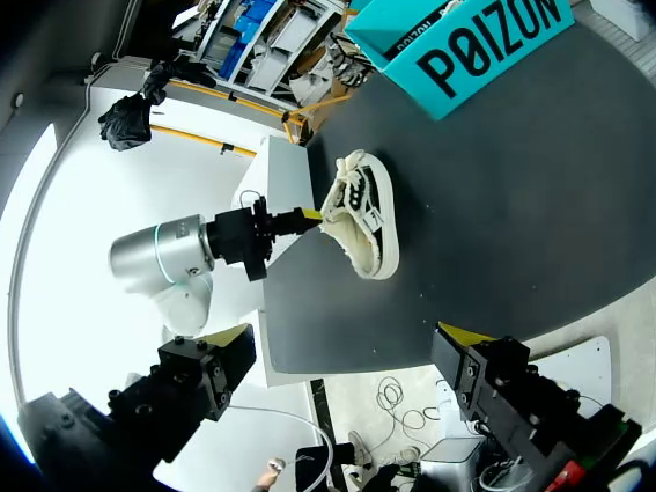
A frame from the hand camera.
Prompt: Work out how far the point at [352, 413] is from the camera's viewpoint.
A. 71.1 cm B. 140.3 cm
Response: B

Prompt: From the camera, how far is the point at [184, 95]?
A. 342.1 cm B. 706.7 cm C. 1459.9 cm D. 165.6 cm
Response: D

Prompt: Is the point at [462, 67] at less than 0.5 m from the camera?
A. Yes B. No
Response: A

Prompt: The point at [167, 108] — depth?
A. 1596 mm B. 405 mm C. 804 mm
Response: A

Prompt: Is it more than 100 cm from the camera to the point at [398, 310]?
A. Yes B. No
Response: B

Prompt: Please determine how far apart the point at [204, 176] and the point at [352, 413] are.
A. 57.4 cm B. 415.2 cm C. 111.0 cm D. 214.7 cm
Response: D

